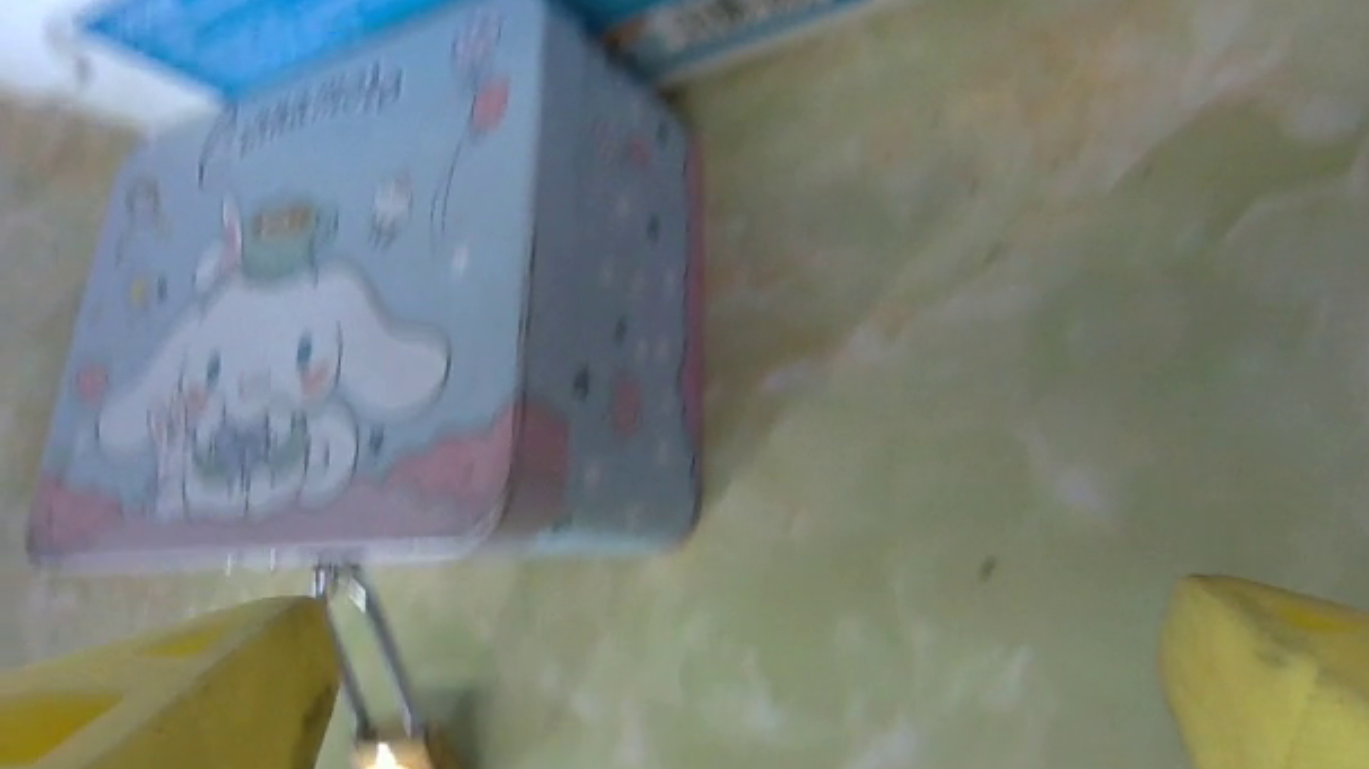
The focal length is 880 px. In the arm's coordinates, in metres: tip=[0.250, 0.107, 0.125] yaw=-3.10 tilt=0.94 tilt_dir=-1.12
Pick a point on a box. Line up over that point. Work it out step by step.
Box: pixel (393, 305)
Going straight down, the gripper lands at: (1003, 636)
Offset right in the picture ≈ -0.104 m
Offset up in the picture ≈ 0.070 m
Picture right, in the arm's axes = (cos(yaw), sin(yaw)) = (cos(-3.10), sin(-3.10)) = (-0.999, -0.042)
Picture up, in the arm's axes = (-sin(yaw), cos(yaw)) = (0.042, -0.999)
Move = offset right × picture right + offset up × picture up = -0.104 × (-0.999, -0.042) + 0.070 × (0.042, -0.999) = (0.107, -0.066) m
Goal = tip + move = (0.250, 0.107) + (0.107, -0.066) = (0.357, 0.041) m
Length of the move = √(0.107² + (-0.066)²) = 0.126 m
Lined up already (within 0.02 m)? 0.126 ≥ 0.02, so no
